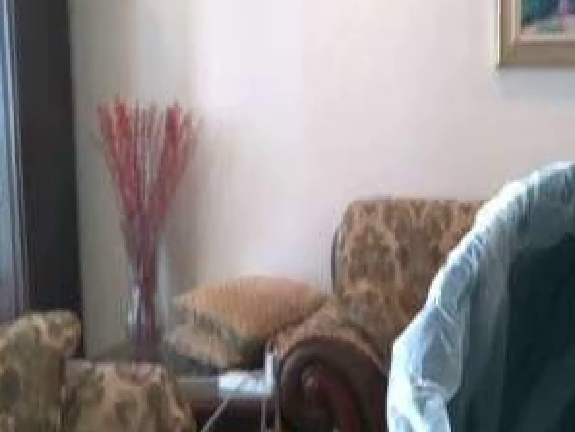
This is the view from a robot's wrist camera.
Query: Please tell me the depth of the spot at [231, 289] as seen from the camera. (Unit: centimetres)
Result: About 239.9 centimetres.
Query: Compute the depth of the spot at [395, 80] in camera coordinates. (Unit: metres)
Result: About 2.729 metres.
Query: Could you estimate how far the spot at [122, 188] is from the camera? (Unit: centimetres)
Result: About 267.7 centimetres.
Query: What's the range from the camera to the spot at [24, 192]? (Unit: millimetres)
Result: About 2559 millimetres.
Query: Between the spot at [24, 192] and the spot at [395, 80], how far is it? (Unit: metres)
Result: About 1.520 metres.
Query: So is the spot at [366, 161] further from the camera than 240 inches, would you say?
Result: No.
